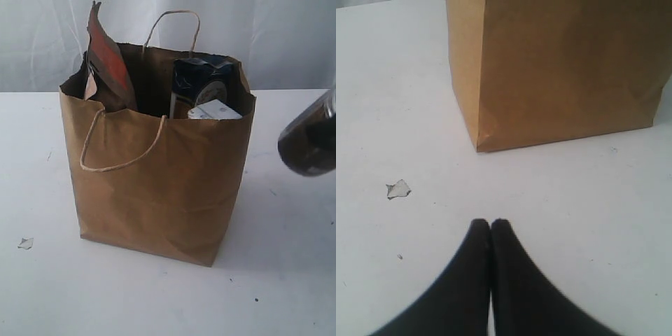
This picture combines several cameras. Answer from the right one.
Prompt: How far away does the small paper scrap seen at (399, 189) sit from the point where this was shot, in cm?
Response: 30.2 cm.

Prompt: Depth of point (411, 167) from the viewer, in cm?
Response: 32.4 cm.

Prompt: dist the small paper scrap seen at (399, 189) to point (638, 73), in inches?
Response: 9.6 in.

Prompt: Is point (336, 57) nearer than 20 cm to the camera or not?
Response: Nope.

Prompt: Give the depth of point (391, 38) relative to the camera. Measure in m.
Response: 0.521 m.

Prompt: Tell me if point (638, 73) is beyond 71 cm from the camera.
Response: Nope.

